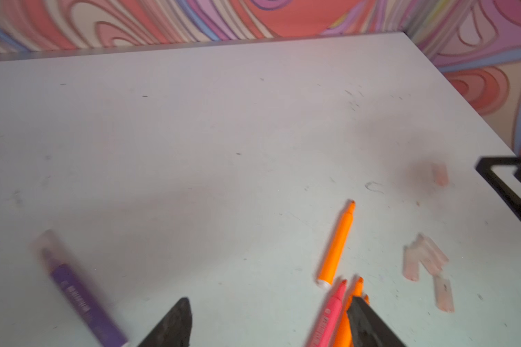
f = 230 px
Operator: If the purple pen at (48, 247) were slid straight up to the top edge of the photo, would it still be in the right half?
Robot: no
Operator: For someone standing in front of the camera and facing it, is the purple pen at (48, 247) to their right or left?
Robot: right
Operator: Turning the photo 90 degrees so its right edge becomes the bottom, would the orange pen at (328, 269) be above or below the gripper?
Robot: below
